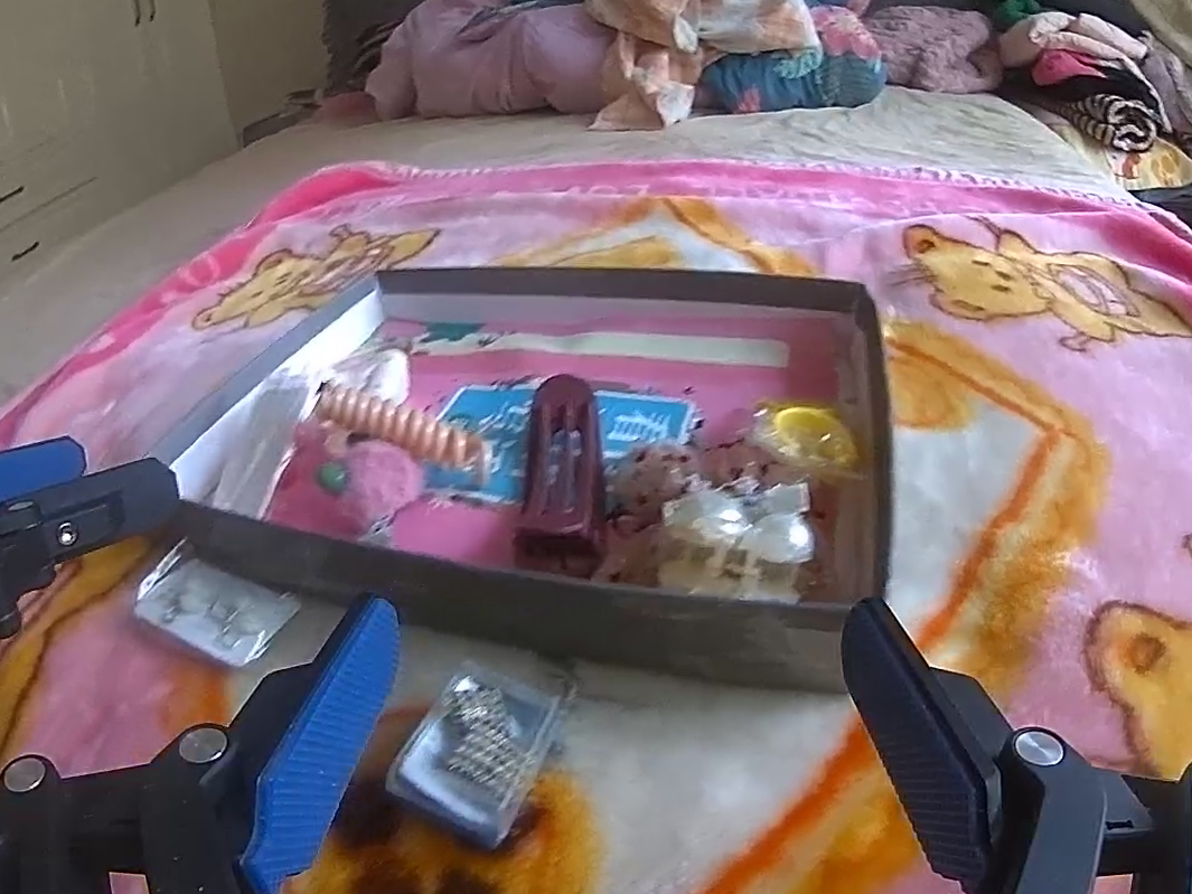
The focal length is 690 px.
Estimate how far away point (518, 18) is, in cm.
115.3
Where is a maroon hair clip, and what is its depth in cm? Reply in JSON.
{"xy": [560, 529], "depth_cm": 22.4}
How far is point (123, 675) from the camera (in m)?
0.200
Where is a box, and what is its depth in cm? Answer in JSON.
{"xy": [728, 640], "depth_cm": 18.4}
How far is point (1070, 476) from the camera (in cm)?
25.1
